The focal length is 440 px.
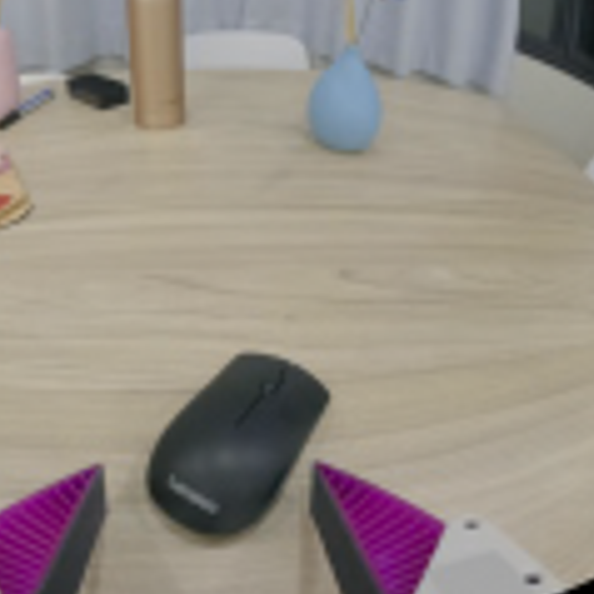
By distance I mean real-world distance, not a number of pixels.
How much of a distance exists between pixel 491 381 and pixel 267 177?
0.28m

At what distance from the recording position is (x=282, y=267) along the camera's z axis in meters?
0.33

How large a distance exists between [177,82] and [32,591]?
51.2 centimetres

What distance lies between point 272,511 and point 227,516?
0.03m

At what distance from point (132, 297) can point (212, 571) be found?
0.606 feet

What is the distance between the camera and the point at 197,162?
430 mm

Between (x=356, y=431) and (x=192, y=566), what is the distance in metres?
0.11

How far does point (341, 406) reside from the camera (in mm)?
244

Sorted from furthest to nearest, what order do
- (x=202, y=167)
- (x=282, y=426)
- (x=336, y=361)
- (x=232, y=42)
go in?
(x=232, y=42)
(x=202, y=167)
(x=336, y=361)
(x=282, y=426)

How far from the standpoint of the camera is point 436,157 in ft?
1.78

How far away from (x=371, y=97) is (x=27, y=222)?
373mm

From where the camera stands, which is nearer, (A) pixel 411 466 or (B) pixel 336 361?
(A) pixel 411 466

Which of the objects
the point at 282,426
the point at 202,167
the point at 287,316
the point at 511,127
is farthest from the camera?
the point at 511,127

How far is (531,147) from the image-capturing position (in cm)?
70.0

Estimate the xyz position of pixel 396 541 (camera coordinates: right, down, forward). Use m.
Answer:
(0.030, 0.064, 0.102)

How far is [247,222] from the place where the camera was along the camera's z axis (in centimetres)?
36.0

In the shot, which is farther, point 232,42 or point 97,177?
point 232,42

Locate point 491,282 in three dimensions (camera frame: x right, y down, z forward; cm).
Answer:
(17.4, -1.4, 35.8)

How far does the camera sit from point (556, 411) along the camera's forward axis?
0.27 m

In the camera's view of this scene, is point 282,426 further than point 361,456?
No

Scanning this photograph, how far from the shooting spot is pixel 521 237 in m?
0.43

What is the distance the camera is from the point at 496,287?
1.164ft

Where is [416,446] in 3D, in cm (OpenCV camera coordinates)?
(7.1, 8.3, 23.1)
